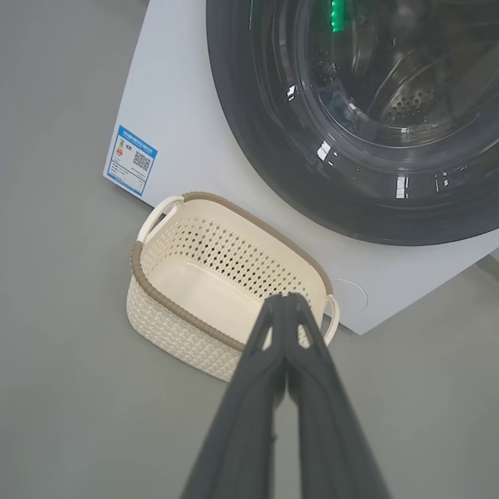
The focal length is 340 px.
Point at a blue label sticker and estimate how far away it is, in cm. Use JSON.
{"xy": [133, 156], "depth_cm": 54.7}
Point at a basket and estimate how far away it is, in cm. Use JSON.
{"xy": [213, 260], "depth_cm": 61.2}
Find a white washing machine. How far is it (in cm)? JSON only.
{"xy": [398, 123], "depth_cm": 45.3}
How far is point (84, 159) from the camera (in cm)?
60.4
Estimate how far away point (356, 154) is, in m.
0.478
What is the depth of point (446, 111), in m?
0.425
